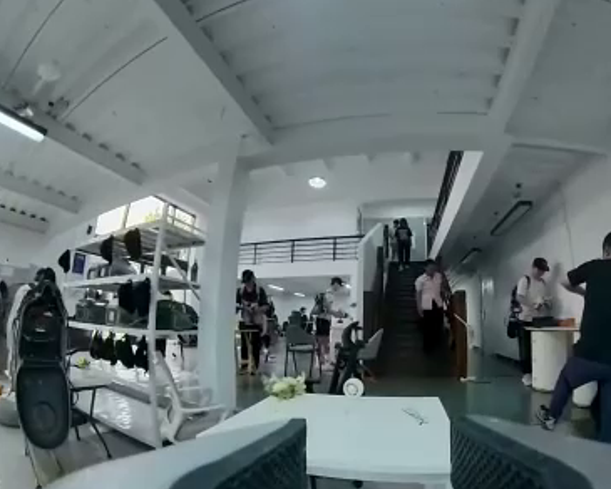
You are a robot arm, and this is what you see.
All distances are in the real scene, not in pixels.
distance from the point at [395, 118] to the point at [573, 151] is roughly 6.4 ft
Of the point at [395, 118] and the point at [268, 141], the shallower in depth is the point at [395, 118].
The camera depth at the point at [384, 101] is 6.4 ft.
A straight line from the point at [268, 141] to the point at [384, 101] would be 3.5 ft long.
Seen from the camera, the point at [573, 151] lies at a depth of 5.6 ft.
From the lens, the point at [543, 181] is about 7.6 ft away.
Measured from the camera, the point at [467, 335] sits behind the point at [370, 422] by 7.0 ft.
